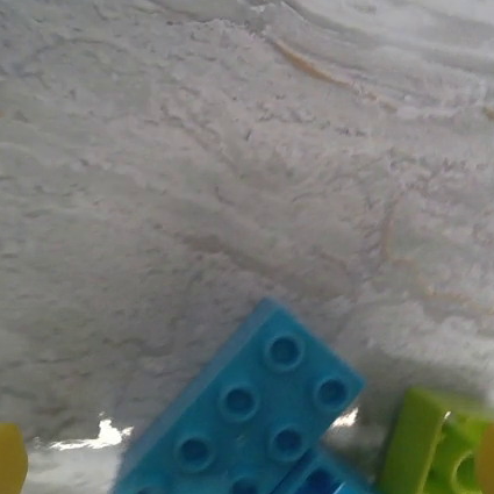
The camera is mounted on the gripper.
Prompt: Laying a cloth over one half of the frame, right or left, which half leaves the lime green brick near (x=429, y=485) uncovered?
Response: left

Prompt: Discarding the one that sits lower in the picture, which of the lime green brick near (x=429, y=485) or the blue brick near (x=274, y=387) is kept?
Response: the blue brick

